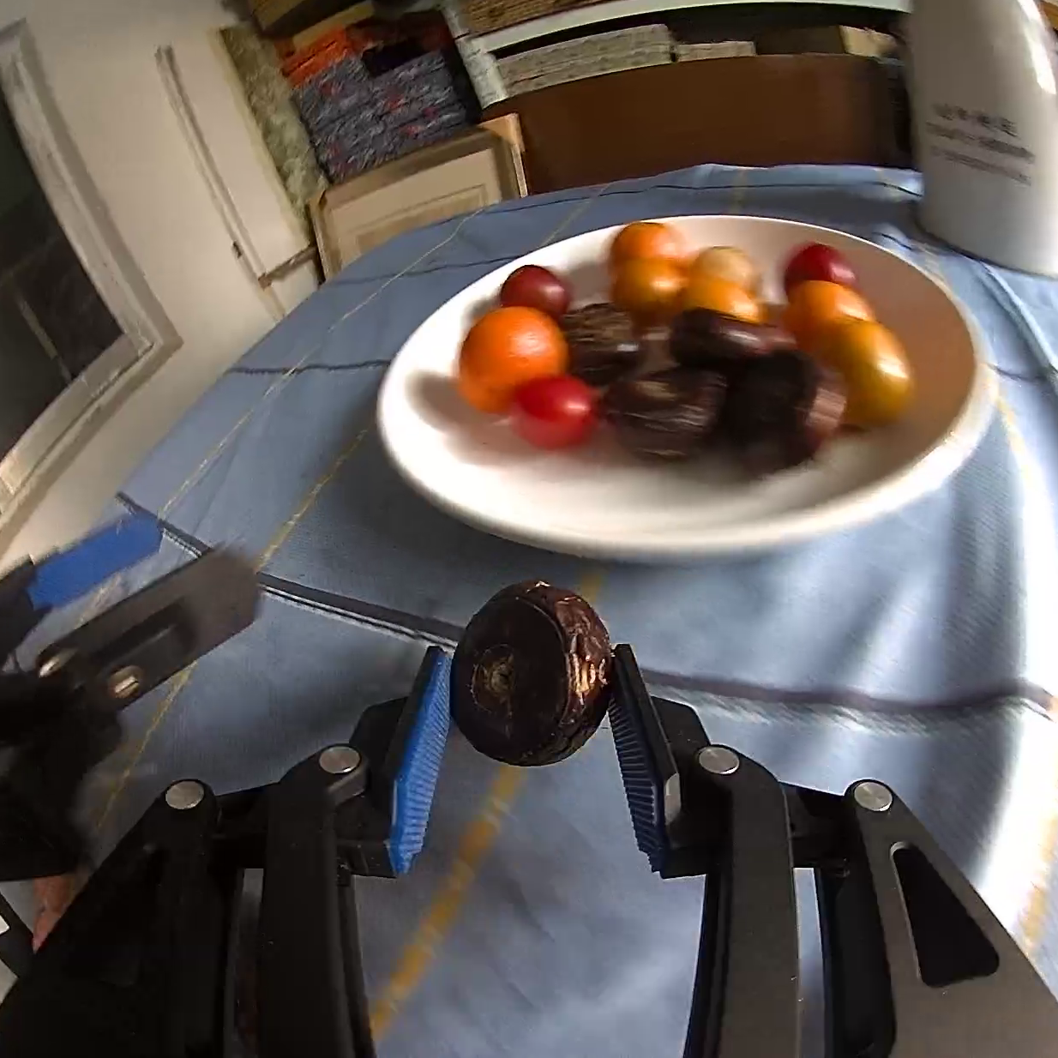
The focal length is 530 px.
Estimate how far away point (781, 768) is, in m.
0.110
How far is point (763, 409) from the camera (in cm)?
14.5
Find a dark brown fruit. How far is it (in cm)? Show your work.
Position in the image: (534, 657)
Edges: (524, 764), (537, 581)
Apparent span = sqrt((537 - 524)^2 + (764 - 581)^2) = 183 px
Real span ≈ 4.1 cm
Depth = focal length * real span / apparent span = 530 * 4.1 / 183 = 11.9 cm
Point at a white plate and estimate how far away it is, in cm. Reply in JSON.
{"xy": [592, 498], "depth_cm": 17.6}
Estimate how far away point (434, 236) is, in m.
0.555
